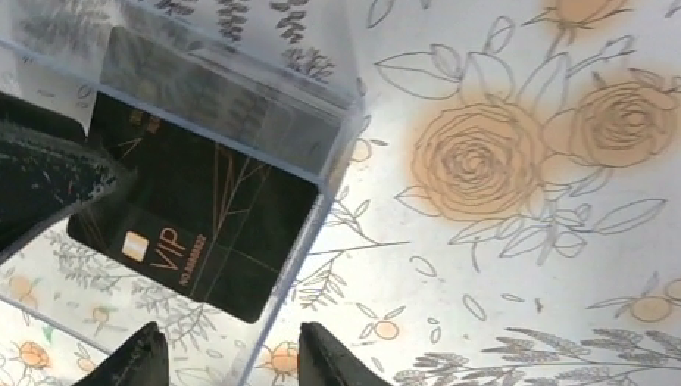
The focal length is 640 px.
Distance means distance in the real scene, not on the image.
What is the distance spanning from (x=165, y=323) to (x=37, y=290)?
0.07 meters

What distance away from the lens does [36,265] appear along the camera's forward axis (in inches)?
10.75

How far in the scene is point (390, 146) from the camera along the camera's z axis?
218 mm

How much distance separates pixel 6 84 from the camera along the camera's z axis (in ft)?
0.76

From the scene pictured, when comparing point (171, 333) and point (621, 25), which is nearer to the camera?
point (621, 25)

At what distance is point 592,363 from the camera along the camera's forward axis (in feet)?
0.79

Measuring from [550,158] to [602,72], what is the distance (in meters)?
0.03

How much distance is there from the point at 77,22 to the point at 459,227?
15.0 centimetres

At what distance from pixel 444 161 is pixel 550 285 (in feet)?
0.19

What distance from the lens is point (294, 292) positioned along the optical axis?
252mm

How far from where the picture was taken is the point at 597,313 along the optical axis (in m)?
0.23

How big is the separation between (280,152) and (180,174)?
1.37 inches

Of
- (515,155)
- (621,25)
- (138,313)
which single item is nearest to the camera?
(621,25)

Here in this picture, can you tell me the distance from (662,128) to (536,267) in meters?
0.06

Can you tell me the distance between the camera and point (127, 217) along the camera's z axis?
21.9cm

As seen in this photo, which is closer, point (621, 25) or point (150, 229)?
point (621, 25)

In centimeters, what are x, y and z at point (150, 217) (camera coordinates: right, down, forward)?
(-6.7, 0.8, 21.6)

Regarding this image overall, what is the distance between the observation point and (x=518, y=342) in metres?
0.24

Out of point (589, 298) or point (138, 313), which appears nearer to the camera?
point (589, 298)

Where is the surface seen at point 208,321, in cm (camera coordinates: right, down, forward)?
(-5.8, 5.6, 26.9)

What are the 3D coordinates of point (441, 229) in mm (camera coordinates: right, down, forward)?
(34, 13, 228)

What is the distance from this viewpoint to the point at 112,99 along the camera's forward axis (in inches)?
7.87

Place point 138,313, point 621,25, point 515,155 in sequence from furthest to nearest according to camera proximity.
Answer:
point 138,313
point 515,155
point 621,25
